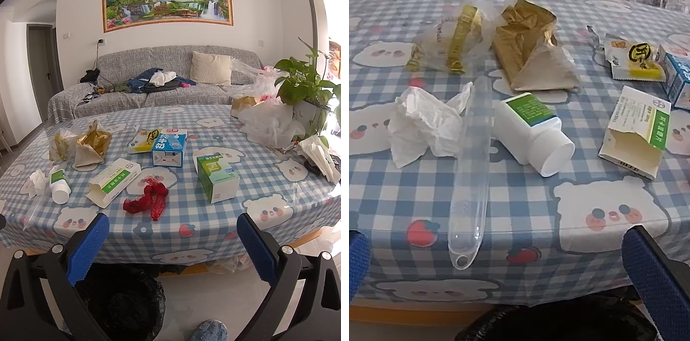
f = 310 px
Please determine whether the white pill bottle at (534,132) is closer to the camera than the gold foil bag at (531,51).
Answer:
Yes.
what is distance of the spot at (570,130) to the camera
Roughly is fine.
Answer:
0.31 m.
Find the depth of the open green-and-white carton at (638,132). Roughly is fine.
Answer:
0.28 m.
